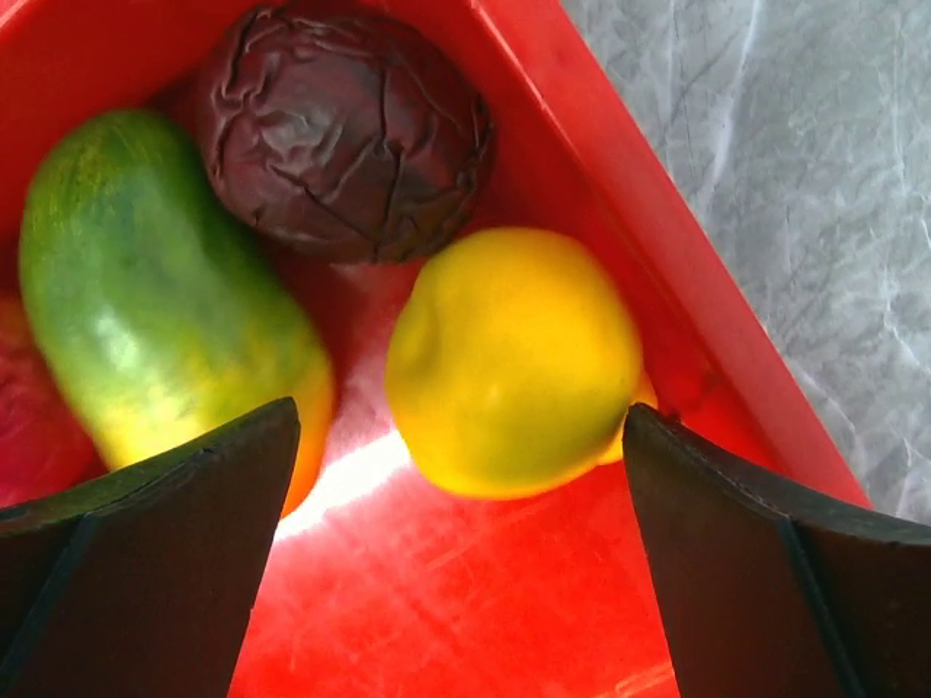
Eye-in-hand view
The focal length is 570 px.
1. the depth at the yellow lemon-like toy fruit? Roughly is fine.
13 centimetres
2. Tell me if the yellow lemon-like toy fruit would slide into a 3.5 centimetres opening without touching the sides.
No
